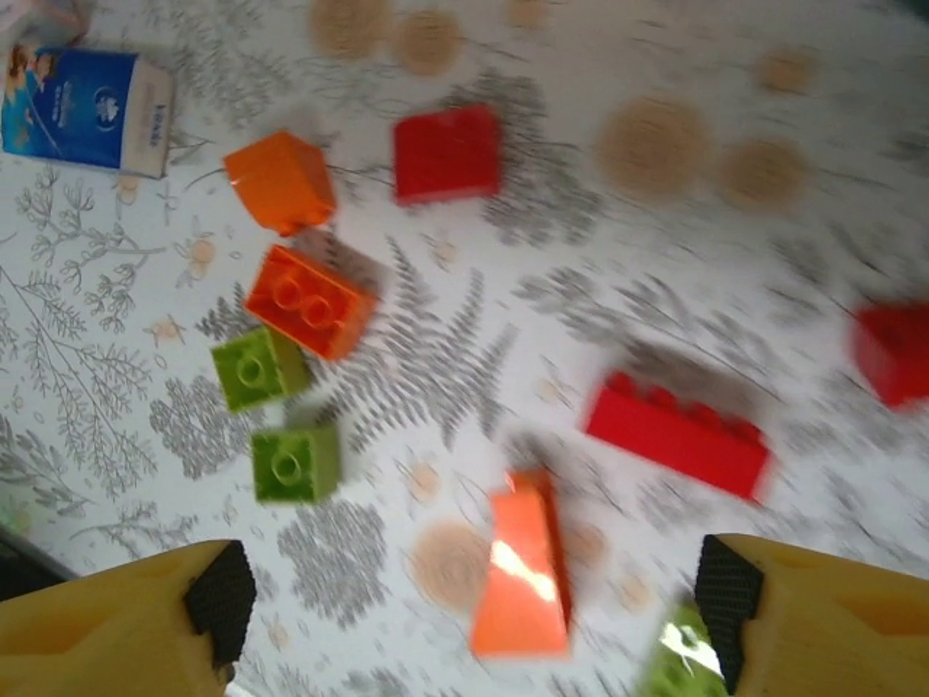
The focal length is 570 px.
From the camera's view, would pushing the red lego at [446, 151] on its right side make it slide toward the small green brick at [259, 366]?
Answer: yes
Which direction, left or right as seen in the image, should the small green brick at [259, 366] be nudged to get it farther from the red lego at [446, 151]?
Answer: left
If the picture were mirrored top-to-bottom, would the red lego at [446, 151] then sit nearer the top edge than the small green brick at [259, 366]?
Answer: no
